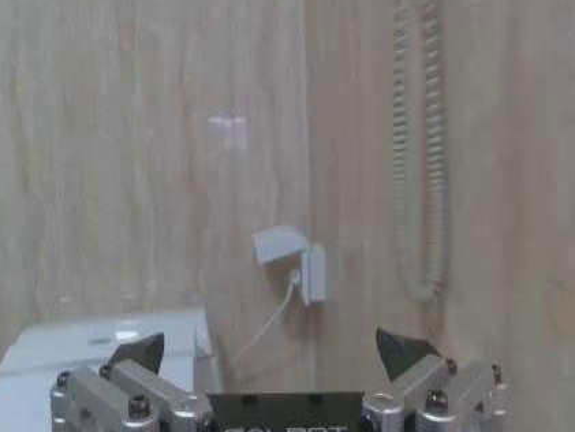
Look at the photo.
Tell me the distance from the viewpoint to pixel [432, 238]. Use inches. Round it. Number only. -> 21
camera to pixel [89, 272] distance pls
Use inches. Round it. Number only. -> 44
What distance separates pixel [514, 313] from the camera? Use inches. Round it. Number only. -> 18
